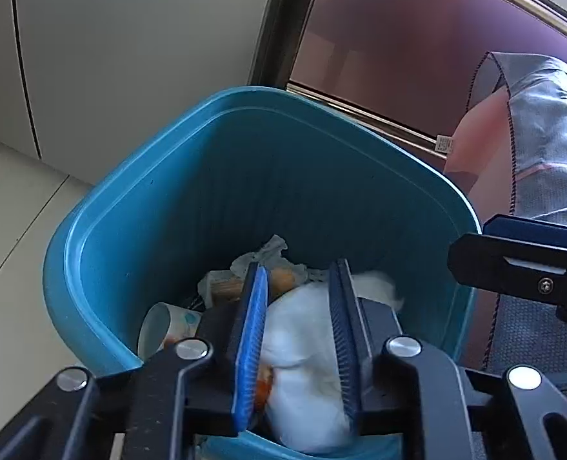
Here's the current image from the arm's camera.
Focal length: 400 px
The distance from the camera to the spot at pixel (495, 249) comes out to 122 mm.
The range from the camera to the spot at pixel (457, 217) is 229 mm.
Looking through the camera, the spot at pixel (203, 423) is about 72 mm away.
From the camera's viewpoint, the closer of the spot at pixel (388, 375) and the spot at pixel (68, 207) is the spot at pixel (388, 375).
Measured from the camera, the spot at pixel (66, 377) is 71 mm away.
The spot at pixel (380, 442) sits 154 mm from the camera.
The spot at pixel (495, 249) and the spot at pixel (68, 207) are 1001 mm apart.
